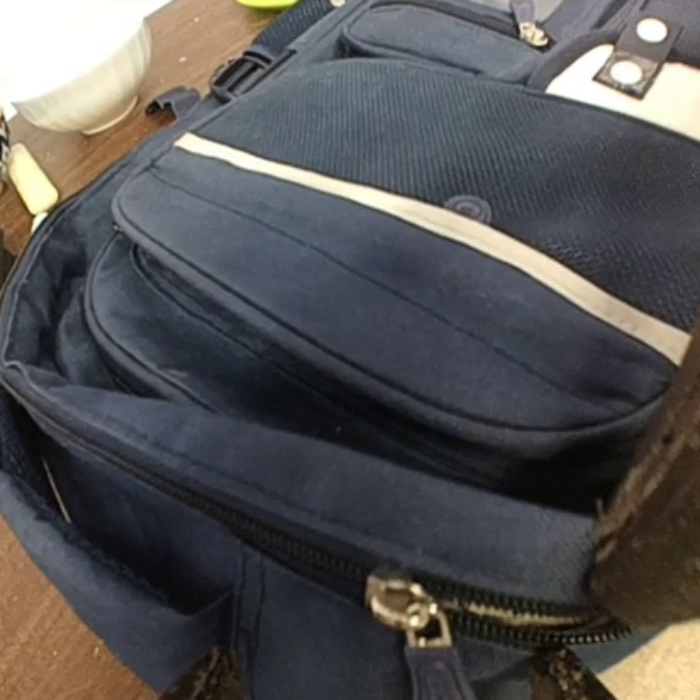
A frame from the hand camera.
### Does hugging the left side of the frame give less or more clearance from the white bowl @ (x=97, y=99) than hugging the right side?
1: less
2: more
1: less

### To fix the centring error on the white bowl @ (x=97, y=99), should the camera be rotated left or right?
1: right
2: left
2: left

